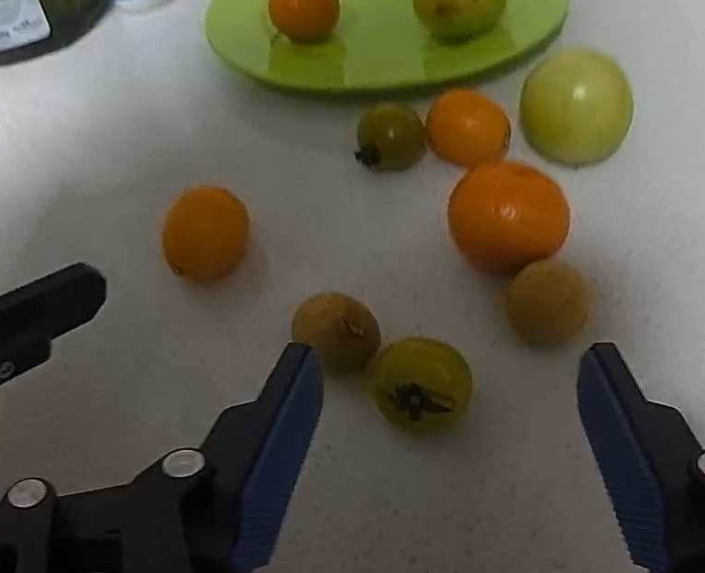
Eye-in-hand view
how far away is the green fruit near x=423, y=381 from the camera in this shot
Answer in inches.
6.2
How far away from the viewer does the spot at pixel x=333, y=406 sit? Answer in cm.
18.5
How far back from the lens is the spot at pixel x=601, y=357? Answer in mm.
102
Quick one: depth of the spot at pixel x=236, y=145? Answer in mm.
266
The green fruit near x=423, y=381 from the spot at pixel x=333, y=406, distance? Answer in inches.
1.6
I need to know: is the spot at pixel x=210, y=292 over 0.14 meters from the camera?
yes
